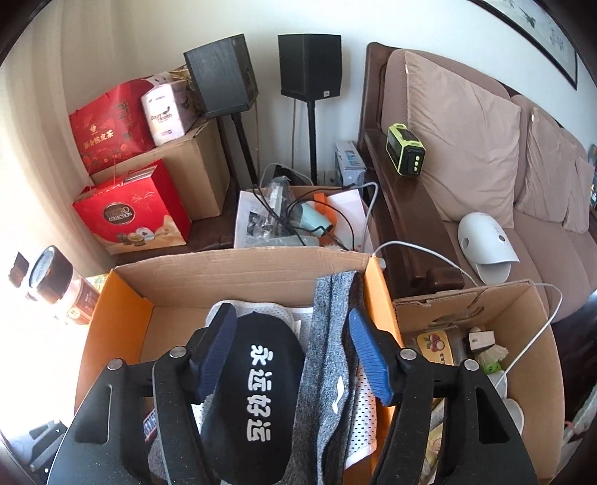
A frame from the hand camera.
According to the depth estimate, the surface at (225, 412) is 15.0 cm from the camera.
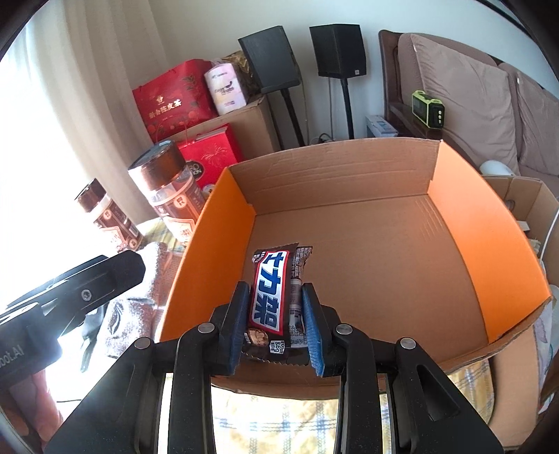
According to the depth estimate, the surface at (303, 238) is 26.9 cm from the camera.
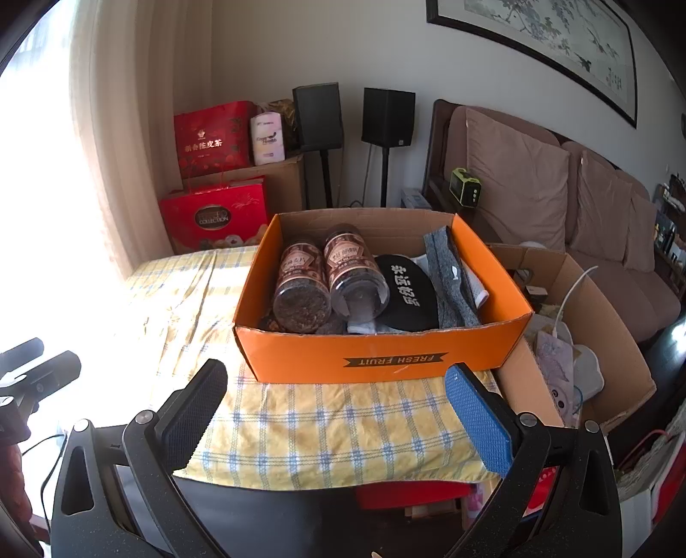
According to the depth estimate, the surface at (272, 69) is 75.4 cm from the camera.
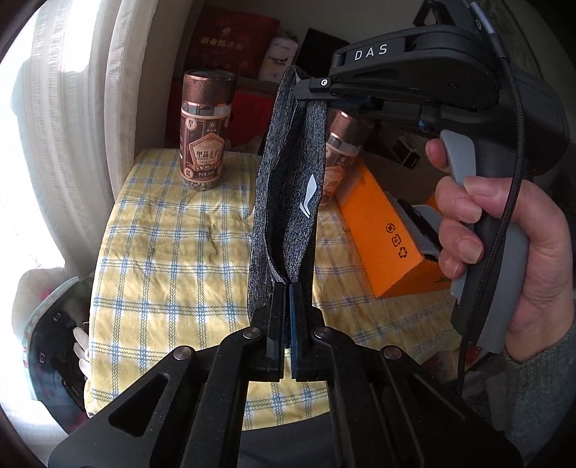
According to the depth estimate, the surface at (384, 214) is 27.2 cm from the camera.
